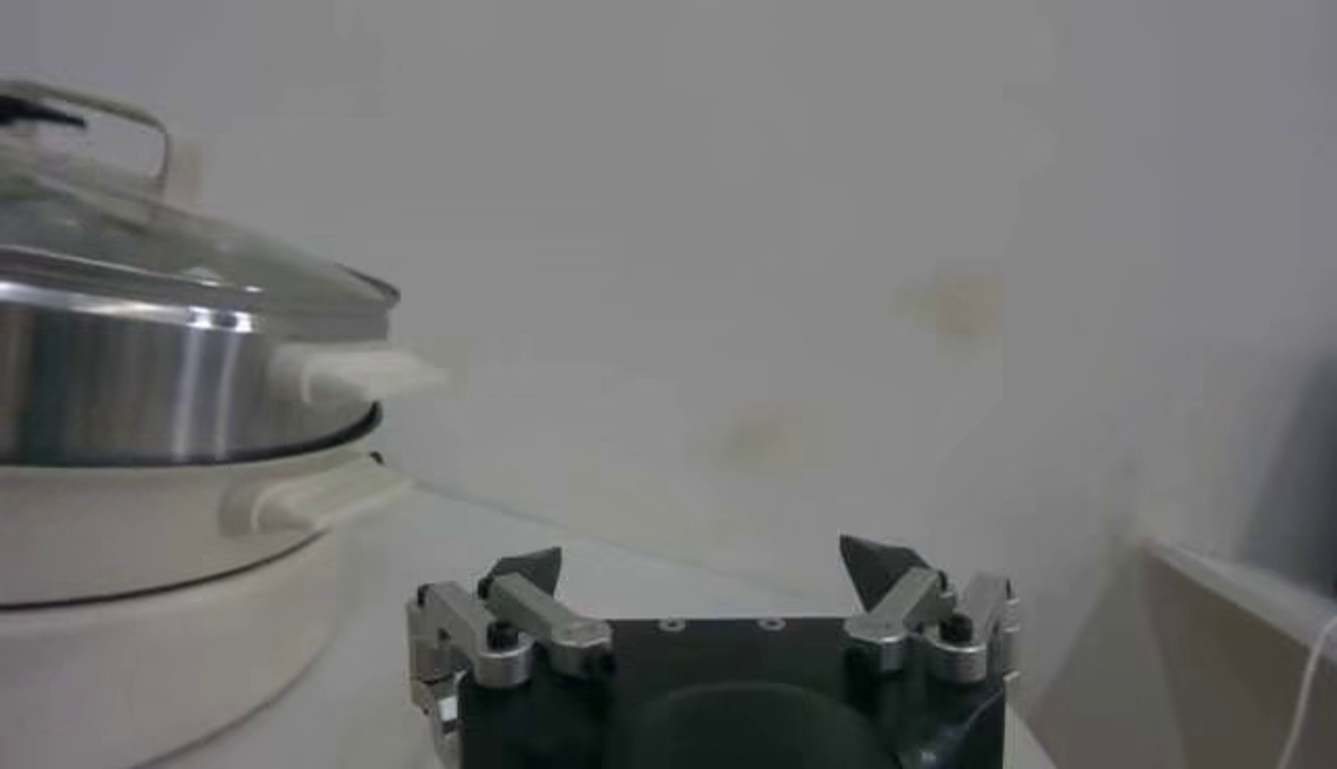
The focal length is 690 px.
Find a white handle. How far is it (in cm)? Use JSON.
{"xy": [318, 373], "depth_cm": 28.8}
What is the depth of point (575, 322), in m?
0.693
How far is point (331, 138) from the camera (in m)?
0.685
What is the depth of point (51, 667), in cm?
26.1
